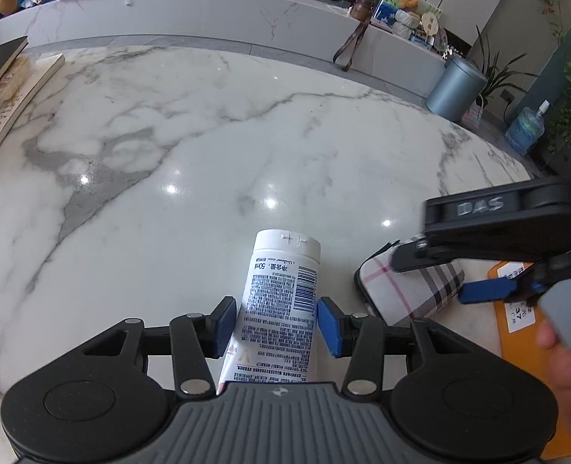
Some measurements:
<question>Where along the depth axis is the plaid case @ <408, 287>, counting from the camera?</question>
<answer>Roughly 18.1 cm from the viewpoint.</answer>
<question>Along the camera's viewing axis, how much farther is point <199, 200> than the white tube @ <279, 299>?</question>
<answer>Point <199, 200> is farther by 6.0 cm.</answer>
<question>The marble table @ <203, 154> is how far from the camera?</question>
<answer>I'd say 22.3 cm.</answer>
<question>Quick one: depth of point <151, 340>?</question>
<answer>Around 8.5 cm.</answer>
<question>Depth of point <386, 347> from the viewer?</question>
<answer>It's 9.1 cm away.</answer>
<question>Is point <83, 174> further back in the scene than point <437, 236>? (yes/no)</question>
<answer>yes</answer>
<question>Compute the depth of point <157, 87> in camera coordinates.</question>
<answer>The camera is 26.0 cm from point <157, 87>.</answer>
